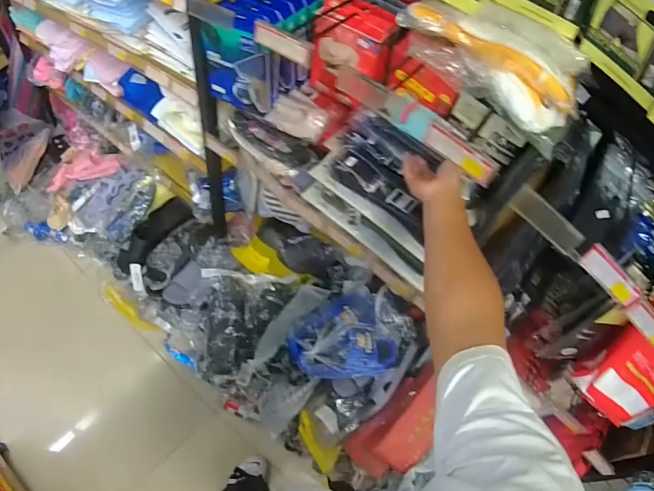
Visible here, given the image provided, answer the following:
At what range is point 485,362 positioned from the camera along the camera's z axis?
35.6cm

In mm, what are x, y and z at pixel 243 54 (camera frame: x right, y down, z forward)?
(-129, -330, 699)

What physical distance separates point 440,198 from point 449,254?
0.370ft

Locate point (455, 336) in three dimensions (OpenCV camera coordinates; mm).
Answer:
(133, 89, 425)

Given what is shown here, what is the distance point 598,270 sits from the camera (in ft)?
1.574

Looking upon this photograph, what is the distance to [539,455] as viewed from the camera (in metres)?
0.238

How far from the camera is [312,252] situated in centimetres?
120.5

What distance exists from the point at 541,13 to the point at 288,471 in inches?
56.66

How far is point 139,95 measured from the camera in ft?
3.497

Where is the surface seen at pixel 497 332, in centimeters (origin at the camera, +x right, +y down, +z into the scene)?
(17.9, 8.5, 42.3)

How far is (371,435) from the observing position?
3.390 feet

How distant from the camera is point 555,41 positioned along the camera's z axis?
1.713ft

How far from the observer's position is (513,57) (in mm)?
537

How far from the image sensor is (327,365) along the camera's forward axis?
1109 millimetres
